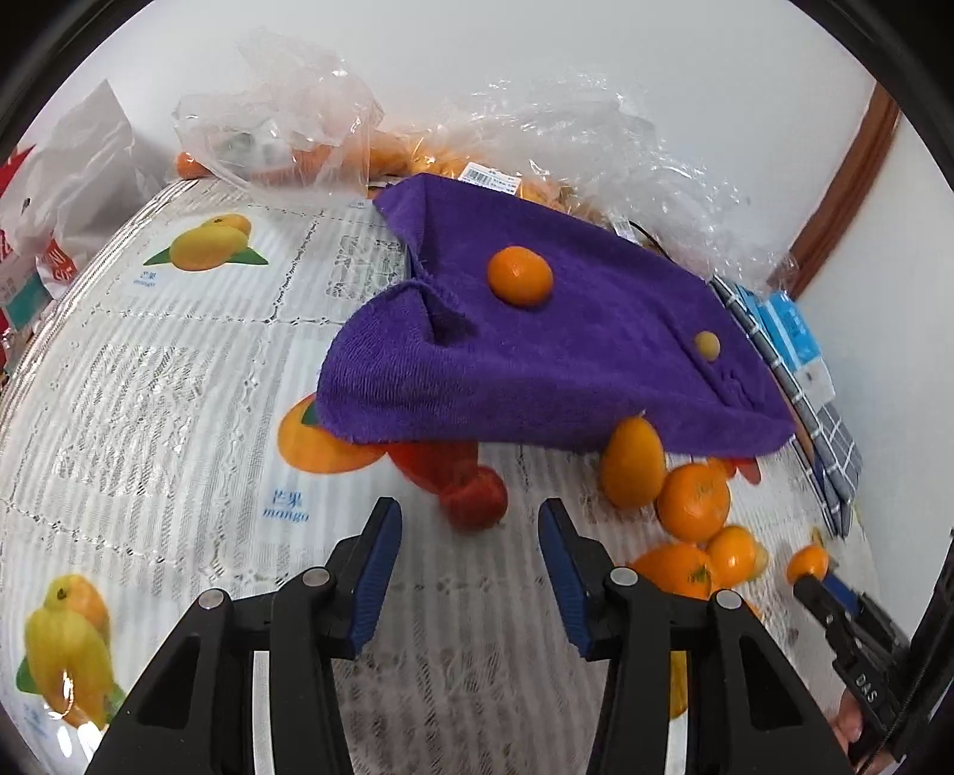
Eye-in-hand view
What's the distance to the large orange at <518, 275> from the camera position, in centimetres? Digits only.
20.2
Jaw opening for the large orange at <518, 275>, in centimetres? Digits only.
4.1
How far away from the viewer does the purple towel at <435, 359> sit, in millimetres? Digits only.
127
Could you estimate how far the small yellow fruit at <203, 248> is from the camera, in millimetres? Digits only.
169
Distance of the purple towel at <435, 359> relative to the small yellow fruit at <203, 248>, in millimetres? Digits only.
185
